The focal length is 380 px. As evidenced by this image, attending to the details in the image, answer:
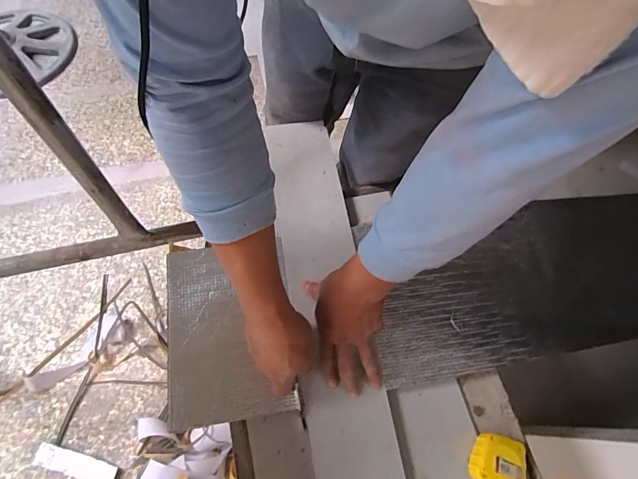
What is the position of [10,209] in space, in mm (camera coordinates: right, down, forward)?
(-972, -95, 1135)

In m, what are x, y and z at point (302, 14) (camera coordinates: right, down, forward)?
(-0.024, -0.302, 0.498)

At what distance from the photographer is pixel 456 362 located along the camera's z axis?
1.842 ft

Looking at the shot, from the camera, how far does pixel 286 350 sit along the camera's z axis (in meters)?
0.434

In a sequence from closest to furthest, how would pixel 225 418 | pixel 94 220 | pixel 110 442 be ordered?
pixel 225 418, pixel 110 442, pixel 94 220

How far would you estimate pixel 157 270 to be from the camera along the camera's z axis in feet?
3.598

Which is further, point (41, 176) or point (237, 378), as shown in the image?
point (41, 176)

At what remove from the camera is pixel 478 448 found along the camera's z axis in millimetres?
524

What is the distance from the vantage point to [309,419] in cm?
51.3

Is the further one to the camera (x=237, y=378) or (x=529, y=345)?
(x=529, y=345)

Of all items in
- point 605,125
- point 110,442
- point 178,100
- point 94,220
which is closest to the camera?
point 605,125

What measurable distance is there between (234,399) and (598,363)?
1005mm

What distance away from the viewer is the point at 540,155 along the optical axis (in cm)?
24.2

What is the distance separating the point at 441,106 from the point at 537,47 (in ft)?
1.001

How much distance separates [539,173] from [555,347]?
455 millimetres

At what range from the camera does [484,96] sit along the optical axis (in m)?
0.254

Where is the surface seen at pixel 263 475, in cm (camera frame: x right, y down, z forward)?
(-7.4, 30.5, 49.6)

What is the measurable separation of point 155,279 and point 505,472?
940 mm

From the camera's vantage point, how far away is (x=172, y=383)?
515mm

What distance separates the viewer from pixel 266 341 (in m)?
0.425

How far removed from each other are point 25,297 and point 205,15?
1137mm

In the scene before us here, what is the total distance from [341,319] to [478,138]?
11.46 inches
